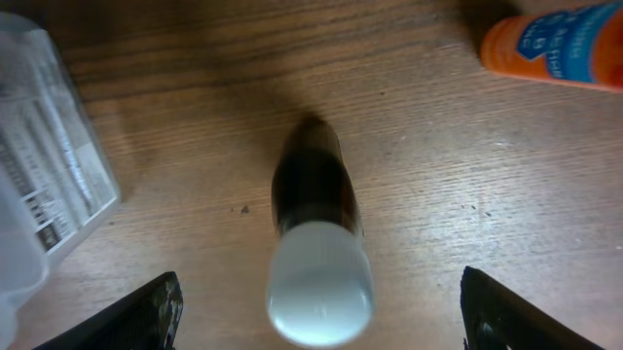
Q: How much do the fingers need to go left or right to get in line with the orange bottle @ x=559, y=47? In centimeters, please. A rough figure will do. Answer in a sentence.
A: Compared with the fingertips, the orange bottle @ x=559, y=47 sits off to the side by 9 centimeters right.
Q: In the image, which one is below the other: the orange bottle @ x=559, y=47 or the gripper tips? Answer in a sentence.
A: In the image, the gripper tips are below the orange bottle @ x=559, y=47.
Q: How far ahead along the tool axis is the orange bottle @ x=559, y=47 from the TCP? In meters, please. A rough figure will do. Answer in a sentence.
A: The approach depth from the fingertips to the orange bottle @ x=559, y=47 is about 0.05 meters.
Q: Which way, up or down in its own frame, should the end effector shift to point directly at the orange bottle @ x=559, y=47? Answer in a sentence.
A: In the gripper frame, pointing straight at the orange bottle @ x=559, y=47 requires the gripper to move up.
